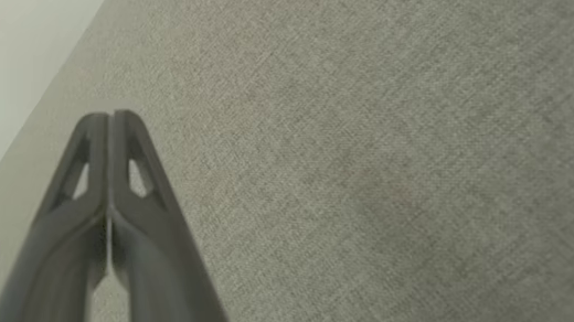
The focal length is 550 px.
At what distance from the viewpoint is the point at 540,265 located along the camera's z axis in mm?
153

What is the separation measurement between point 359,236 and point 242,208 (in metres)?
0.06

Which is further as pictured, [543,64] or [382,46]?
[382,46]

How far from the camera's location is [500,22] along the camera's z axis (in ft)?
0.59

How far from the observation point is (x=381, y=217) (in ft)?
0.60

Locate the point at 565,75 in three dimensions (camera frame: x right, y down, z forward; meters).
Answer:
(0.071, -0.023, 0.164)

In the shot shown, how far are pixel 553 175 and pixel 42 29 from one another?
1.812 feet

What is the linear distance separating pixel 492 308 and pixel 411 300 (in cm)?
2.1

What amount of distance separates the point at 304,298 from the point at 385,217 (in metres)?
0.04

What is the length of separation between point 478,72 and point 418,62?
0.02 metres

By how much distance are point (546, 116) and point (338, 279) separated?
0.242 feet

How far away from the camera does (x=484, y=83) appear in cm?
17.7

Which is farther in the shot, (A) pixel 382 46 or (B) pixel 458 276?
(A) pixel 382 46

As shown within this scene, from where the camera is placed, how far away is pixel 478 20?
0.612ft

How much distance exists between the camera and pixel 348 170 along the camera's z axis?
0.20 meters

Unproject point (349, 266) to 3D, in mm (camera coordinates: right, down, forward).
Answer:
(18, 32, 184)

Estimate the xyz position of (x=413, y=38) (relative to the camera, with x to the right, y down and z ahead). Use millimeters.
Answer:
(42, -43, 201)

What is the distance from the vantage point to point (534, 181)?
0.526 feet

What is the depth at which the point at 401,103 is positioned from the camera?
0.19 meters

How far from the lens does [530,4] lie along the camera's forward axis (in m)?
0.18
